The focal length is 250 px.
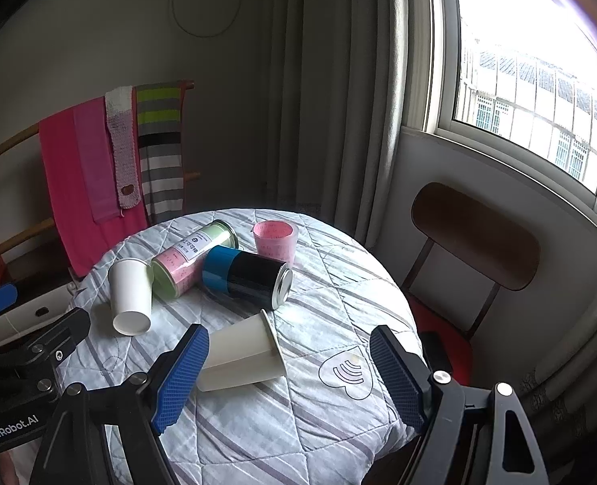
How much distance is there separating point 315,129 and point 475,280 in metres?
0.880

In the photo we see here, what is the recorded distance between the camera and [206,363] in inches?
7.63

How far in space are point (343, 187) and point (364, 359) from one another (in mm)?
784

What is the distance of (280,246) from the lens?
1.190 feet

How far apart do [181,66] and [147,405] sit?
155.2cm

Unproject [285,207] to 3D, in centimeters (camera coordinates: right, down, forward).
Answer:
(-7.2, -19.5, 136.4)

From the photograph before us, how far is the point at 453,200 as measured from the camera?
63.4 centimetres

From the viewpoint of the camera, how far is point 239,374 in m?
0.199

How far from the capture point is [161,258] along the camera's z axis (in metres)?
0.305

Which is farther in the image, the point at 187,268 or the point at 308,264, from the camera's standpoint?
the point at 308,264

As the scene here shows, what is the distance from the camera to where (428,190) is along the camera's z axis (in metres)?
0.692

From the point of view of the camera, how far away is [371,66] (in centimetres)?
67.3

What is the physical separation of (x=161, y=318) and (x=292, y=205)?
111.3 centimetres

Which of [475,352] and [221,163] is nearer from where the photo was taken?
[475,352]

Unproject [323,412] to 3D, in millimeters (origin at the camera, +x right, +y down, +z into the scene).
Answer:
(27, 168, 204)

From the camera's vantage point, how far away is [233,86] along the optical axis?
4.109 feet

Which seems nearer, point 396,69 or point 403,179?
point 396,69
